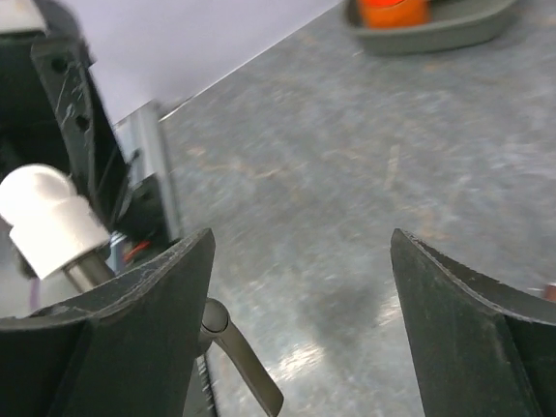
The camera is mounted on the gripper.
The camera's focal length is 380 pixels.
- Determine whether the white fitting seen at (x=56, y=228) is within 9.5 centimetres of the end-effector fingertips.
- no
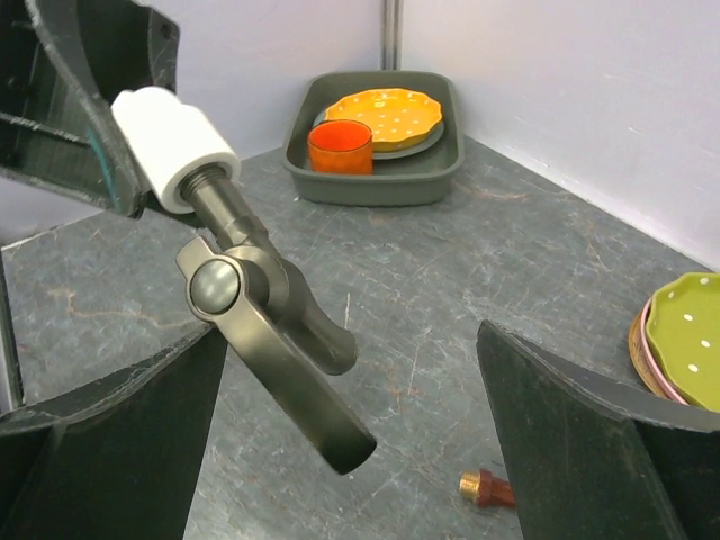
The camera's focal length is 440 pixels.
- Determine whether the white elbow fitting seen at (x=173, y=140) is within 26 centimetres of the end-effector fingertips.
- yes
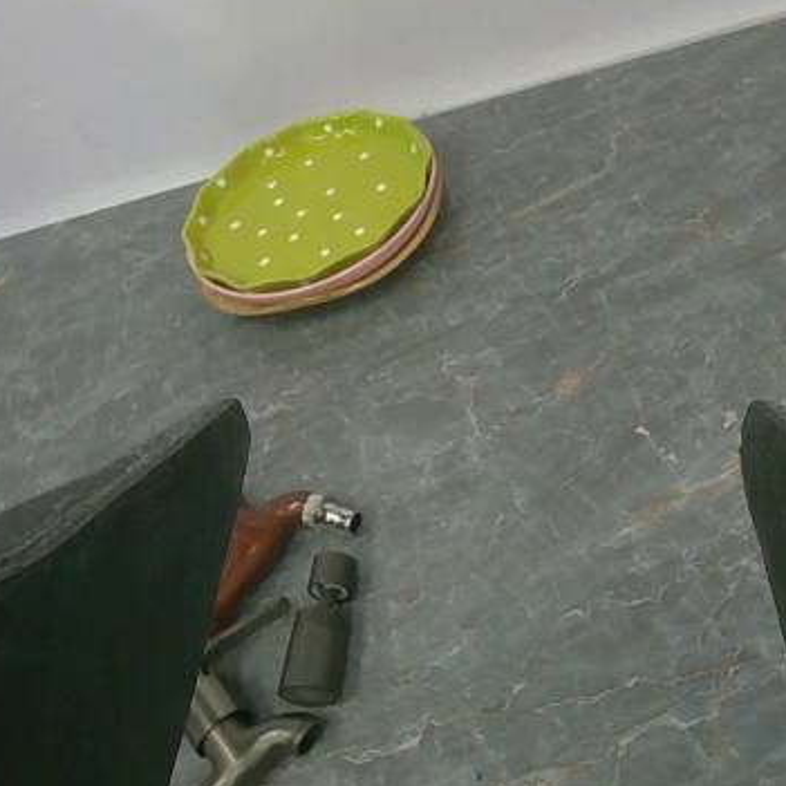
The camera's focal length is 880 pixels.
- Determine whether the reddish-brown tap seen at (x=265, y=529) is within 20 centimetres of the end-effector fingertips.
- no
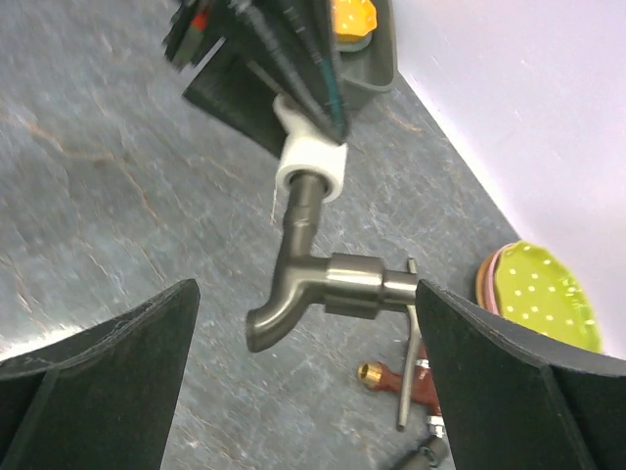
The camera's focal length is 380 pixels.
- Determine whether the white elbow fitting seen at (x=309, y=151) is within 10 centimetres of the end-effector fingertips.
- yes
